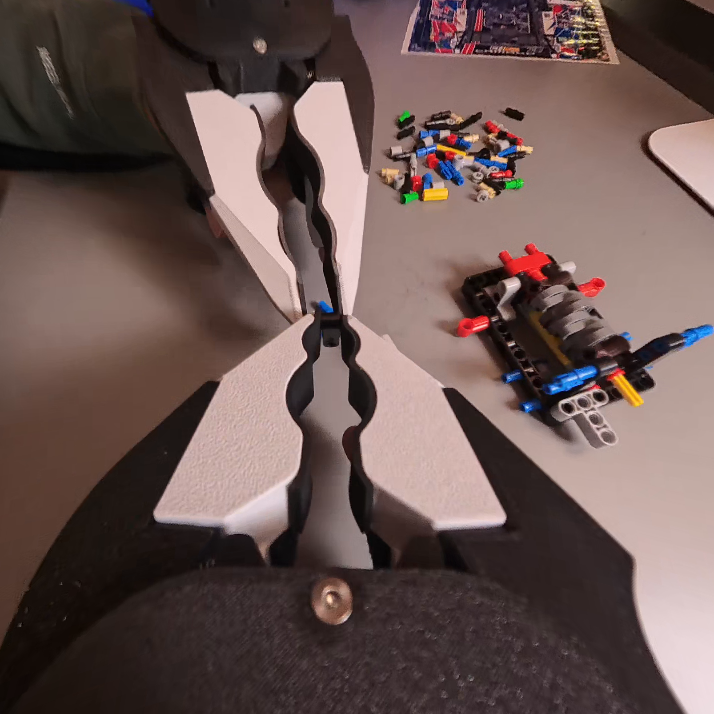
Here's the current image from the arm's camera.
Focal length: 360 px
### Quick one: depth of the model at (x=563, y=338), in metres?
0.172 m from the camera.

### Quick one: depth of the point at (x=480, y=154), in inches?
The camera is 10.6 in from the point at (x=480, y=154).

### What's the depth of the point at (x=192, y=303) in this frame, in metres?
Roughly 0.206 m.

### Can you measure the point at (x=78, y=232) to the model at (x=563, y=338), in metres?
Roughly 0.305 m.

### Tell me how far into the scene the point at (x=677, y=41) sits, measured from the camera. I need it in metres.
Looks like 0.366 m.

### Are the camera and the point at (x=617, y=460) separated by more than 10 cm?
yes

